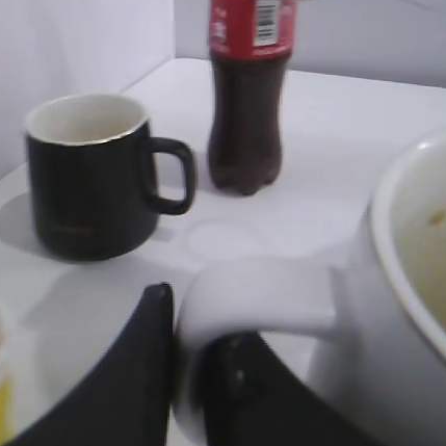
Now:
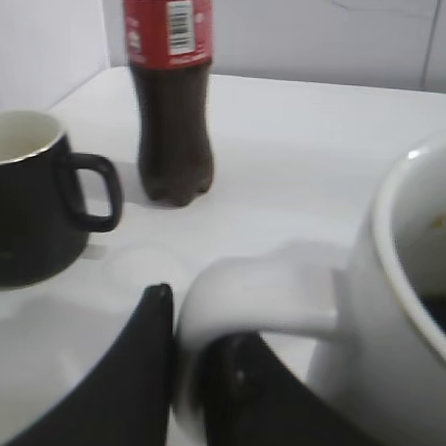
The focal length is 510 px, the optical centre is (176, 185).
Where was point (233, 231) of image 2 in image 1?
[300, 224]
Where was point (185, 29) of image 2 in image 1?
[271, 21]
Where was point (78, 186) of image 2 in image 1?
[154, 169]
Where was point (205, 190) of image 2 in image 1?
[271, 181]
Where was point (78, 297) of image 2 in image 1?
[149, 276]
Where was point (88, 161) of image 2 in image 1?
[168, 145]
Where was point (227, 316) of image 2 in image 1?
moved
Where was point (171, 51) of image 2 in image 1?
[254, 42]
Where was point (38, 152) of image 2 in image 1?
[123, 135]
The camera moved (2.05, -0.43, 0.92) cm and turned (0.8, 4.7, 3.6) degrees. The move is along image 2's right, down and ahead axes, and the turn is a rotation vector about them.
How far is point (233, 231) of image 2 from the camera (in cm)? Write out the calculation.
In image 1: (300, 224)
Lens distortion: small
With the camera's turn undone = (300, 224) rotated by (-0.8, -4.7, -3.6) degrees = (259, 224)
Disparity in x = 259 - 233 = 26 px
Pixels from centre = 259 - 176 = 83 px
Depth = (focal length * move right - pixels from centre * move ahead) / disparity = (510 * 2.05 - 83 * 0.92) / 26 = (1045.5 - 76.36) / 26 = 969.14 / 26 = 37.3 cm
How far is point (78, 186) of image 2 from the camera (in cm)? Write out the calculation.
In image 1: (154, 169)
Lens distortion: small
With the camera's turn undone = (154, 169) rotated by (-0.8, -4.7, -3.6) degrees = (111, 179)
Disparity in x = 111 - 78 = 33 px
Pixels from centre = 111 - 176 = -65 px
Depth = (focal length * move right - pixels from centre * move ahead) / disparity = (510 * 2.05 - (-65) * 0.92) / 33 = (1045.5 - (-59.8)) / 33 = 1105.3 / 33 = 33.5 cm
